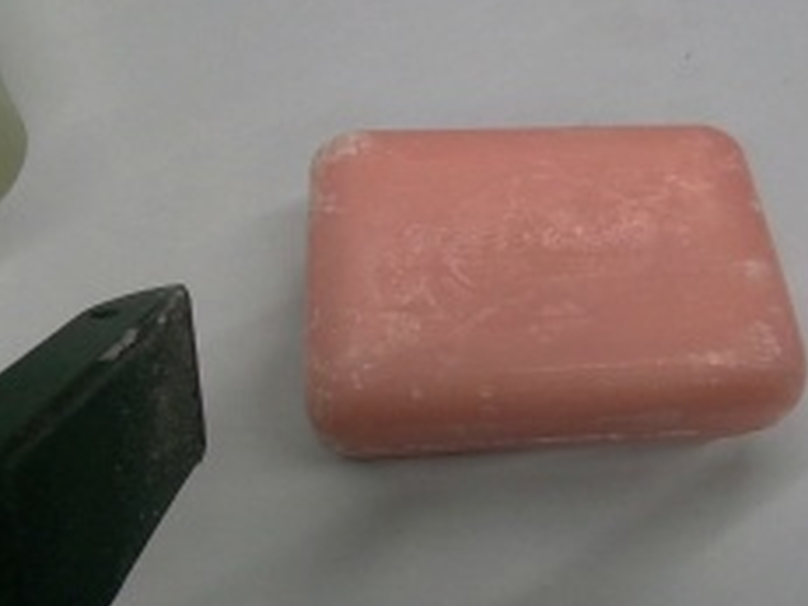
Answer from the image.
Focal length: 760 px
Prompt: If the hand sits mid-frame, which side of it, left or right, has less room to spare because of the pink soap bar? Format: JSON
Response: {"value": "right"}

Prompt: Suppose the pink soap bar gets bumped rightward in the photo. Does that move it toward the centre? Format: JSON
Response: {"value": "no"}

